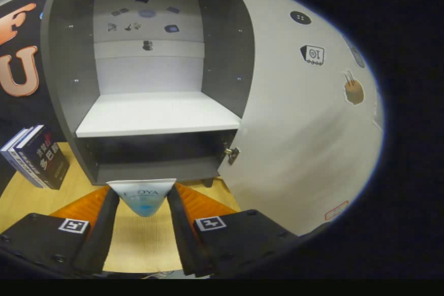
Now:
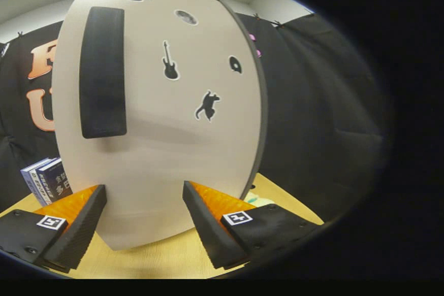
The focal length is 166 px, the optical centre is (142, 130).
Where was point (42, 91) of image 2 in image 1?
[9, 57]
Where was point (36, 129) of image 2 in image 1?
[8, 96]
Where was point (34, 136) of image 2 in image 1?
[8, 104]
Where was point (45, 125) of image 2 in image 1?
[16, 90]
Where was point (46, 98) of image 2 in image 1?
[14, 63]
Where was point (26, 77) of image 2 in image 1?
out of view
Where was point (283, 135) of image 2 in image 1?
hidden
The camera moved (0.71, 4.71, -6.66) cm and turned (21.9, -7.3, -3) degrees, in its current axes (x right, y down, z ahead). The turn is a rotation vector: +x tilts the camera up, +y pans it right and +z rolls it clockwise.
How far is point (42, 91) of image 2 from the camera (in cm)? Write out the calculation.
Same point in image 1: (9, 57)
Lens distortion: too large to triangulate
Depth ≈ 78.5 cm
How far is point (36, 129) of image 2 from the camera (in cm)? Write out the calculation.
Same point in image 1: (8, 96)
Lens distortion: too large to triangulate
Depth ≈ 82.6 cm
